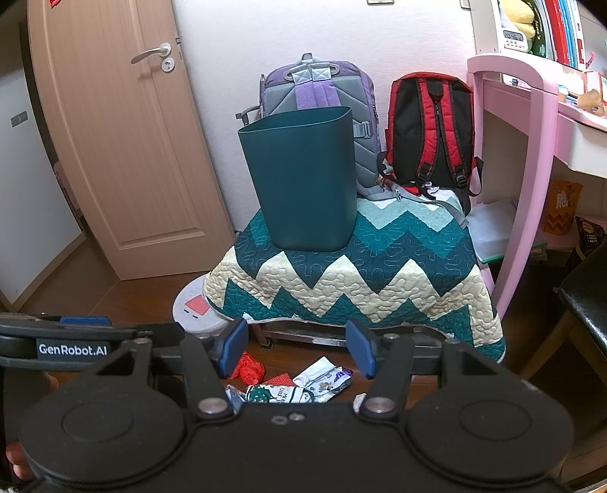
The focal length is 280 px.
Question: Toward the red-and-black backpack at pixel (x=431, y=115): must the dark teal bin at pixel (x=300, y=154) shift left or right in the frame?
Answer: right

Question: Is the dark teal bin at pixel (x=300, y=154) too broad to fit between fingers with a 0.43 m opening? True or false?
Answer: false

